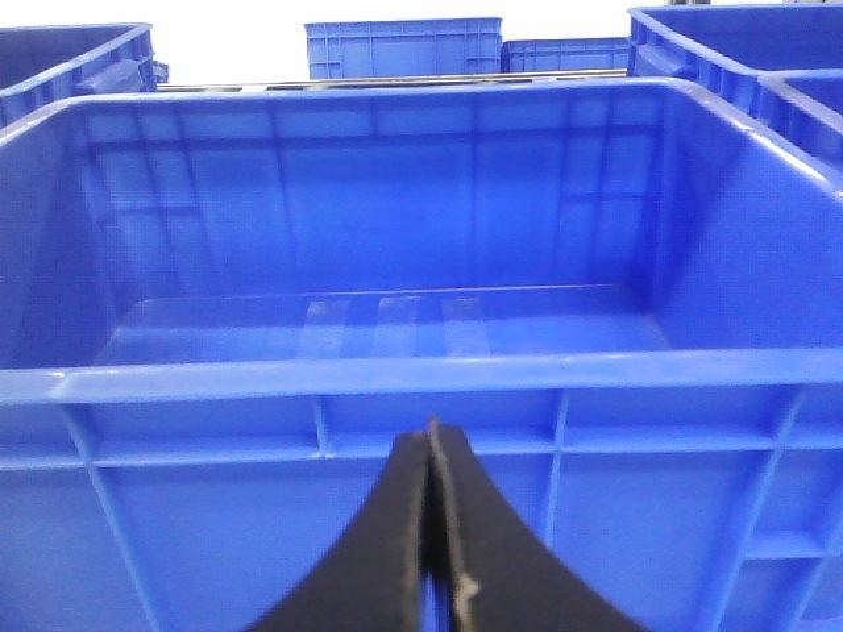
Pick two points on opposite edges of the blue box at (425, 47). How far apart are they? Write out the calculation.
Actual size ≈ 42.3 cm
Edge pixels: (308, 51), (501, 45)
Size in the image = √((501 - 308)² + (51 - 45)²) = 193 px
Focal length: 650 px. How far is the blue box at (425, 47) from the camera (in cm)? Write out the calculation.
Depth = focal length × actual size / size in the image = 650 × 42.3 / 193 = 142.5 cm
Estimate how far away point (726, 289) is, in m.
0.366
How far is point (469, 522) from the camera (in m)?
0.082
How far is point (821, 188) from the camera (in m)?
0.279
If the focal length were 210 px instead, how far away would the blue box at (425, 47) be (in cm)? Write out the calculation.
Depth = focal length × actual size / size in the image = 210 × 42.3 / 193 = 46.0 cm
